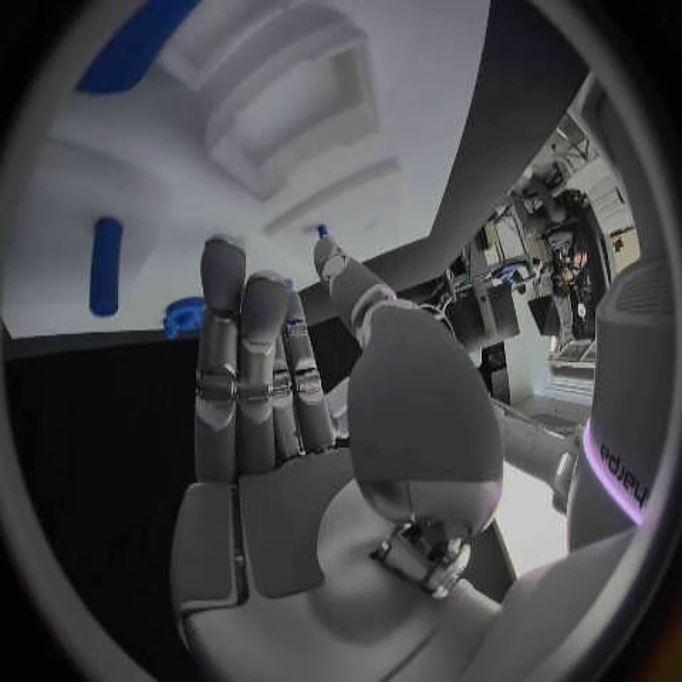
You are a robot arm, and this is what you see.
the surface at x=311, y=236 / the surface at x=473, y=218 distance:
24.4 centimetres.
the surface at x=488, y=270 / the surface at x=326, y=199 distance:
130.8 centimetres.
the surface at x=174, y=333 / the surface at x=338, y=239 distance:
23.2 centimetres.
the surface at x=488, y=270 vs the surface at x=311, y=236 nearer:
The surface at x=311, y=236.
